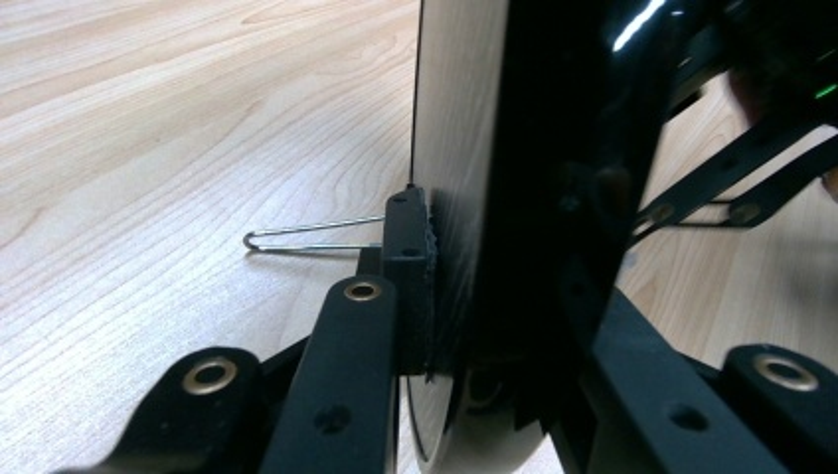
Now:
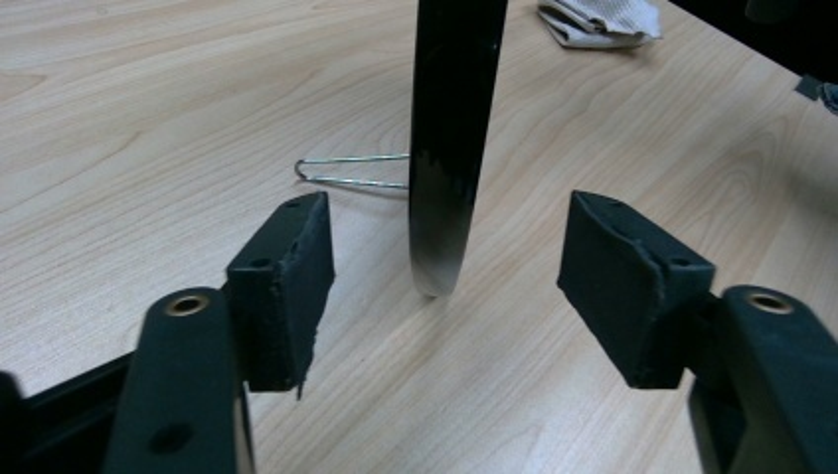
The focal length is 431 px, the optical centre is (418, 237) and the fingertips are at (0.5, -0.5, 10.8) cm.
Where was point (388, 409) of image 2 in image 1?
out of view
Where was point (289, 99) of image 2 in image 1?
[226, 145]
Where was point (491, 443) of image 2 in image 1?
out of view
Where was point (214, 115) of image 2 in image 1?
[136, 175]
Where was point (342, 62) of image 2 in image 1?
[284, 90]
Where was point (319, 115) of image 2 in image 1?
[263, 162]
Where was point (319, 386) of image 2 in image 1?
out of view
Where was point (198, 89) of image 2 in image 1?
[113, 142]
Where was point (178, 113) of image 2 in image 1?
[90, 177]
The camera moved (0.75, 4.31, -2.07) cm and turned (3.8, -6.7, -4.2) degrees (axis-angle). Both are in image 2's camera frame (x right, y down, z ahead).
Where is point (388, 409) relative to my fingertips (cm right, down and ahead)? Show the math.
Match in image 1: out of view, so can't triangulate
Depth by eye ≈ 16.6 cm
Right of the camera = (x − centre x) × depth ÷ focal length = (388 − 418) × 16.6 ÷ 431 = -1.2 cm
Down from the camera = (y − centre y) × depth ÷ focal length = (409 − 237) × 16.6 ÷ 431 = 6.6 cm
Offset = (right, down, depth) − fingertips = (-1.2, 6.6, 16.6) − (0.5, -0.5, 10.8) = (-1.7, 7.1, 5.8) cm
Between the fingers? no
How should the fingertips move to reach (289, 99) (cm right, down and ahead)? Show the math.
Match in image 1: (226, 145)
Lens distortion: small
With the camera's turn undone = (226, 145) rotated by (-3.8, 6.7, 4.2) degrees = (291, 167)
Disparity in y = 167 − 99 = 68 px
Pixels from centre = 167 − 237 = -70 px
Depth = (focal length × move down − pixels from centre × move ahead) ÷ disparity = (431 × 4.31 − (-70) × (-2.07)) ÷ 68 = (1857.61 − 144.9) ÷ 68 = 1712.71 ÷ 68 = 25.2 cm
Right of the camera = (x − centre x) × depth ÷ focal length = (289 − 418) × 25.2 ÷ 431 = -7.5 cm
Down from the camera = (y − centre y) × depth ÷ focal length = (99 − 237) × 25.2 ÷ 431 = -8.1 cm
Offset = (right, down, depth) − fingertips = (-7.5, -8.1, 25.2) − (0.5, -0.5, 10.8) = (-8.0, -7.6, 14.4) cm
Between the fingers? no
